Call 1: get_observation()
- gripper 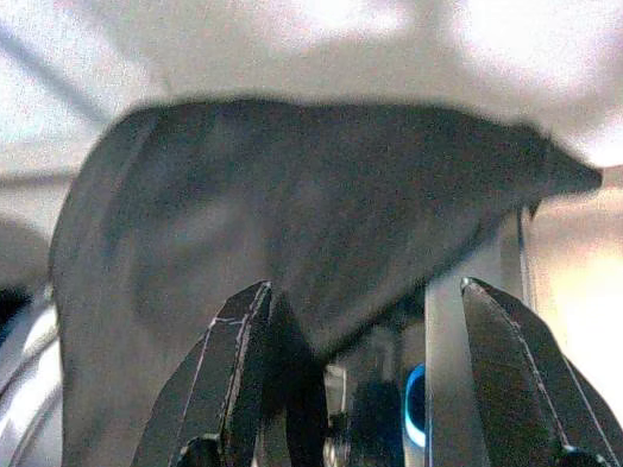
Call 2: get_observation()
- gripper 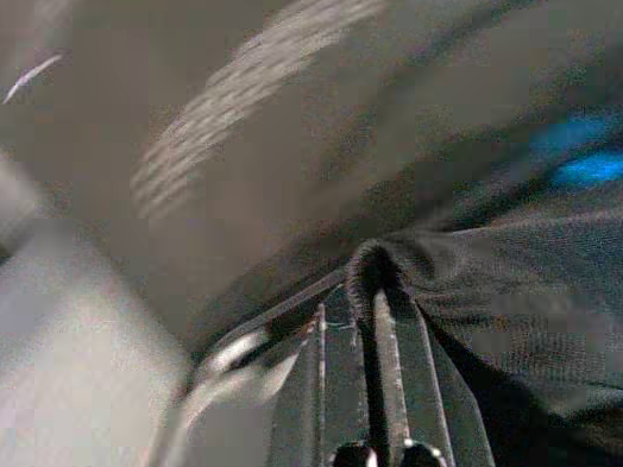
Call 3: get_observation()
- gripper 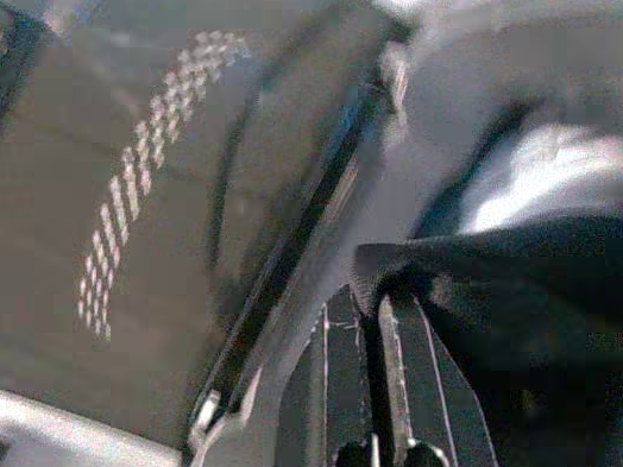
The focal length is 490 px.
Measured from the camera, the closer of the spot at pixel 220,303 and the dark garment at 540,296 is the dark garment at 540,296.
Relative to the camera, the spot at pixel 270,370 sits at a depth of 398 mm.
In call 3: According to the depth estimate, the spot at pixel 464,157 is 397 mm from the camera.
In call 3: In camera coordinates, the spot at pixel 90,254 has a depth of 362 mm.
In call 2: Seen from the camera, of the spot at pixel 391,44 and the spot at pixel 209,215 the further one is the spot at pixel 209,215.
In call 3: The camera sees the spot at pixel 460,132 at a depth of 384 mm.
